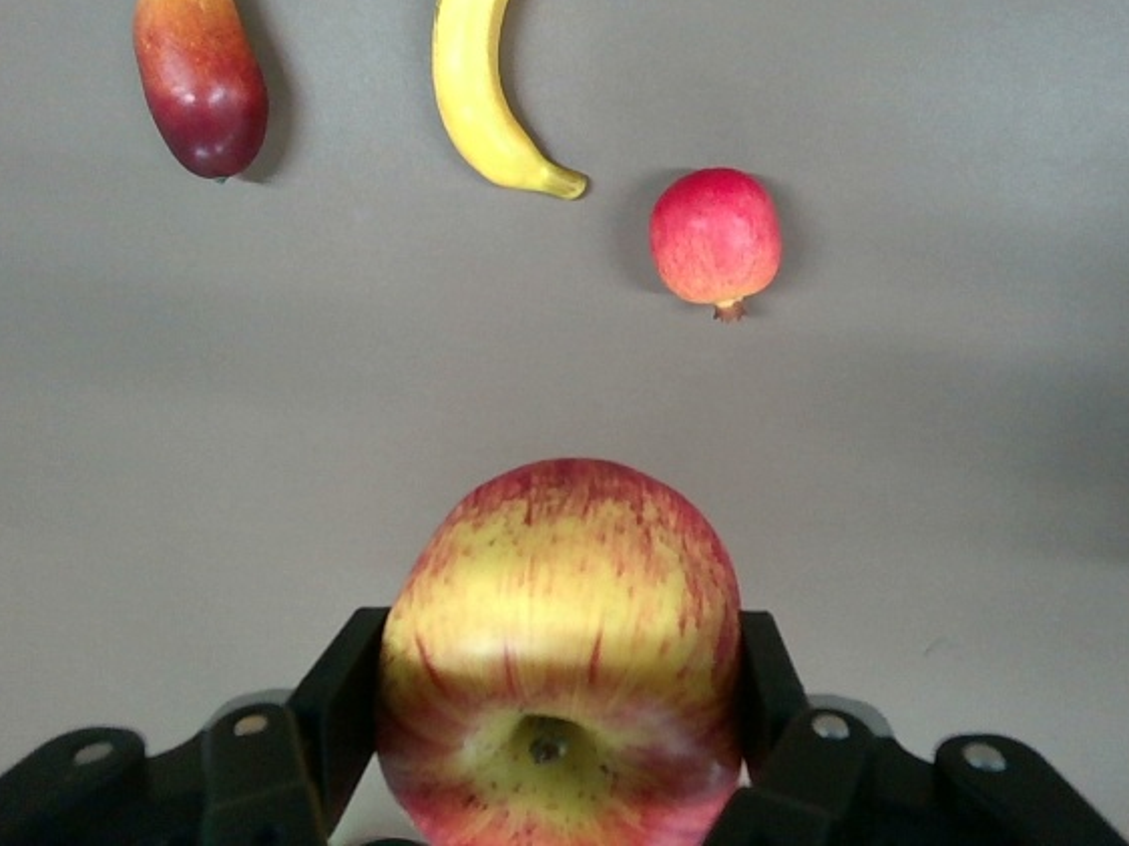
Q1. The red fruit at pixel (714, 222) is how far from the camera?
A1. 41.6 centimetres

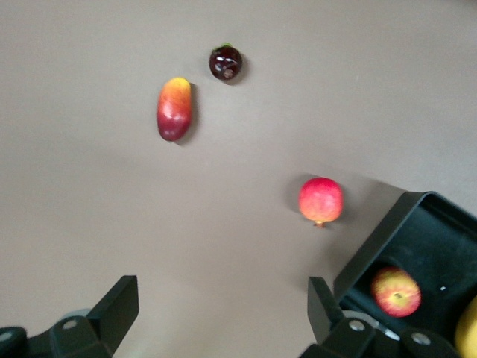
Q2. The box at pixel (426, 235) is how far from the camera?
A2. 50.2 centimetres

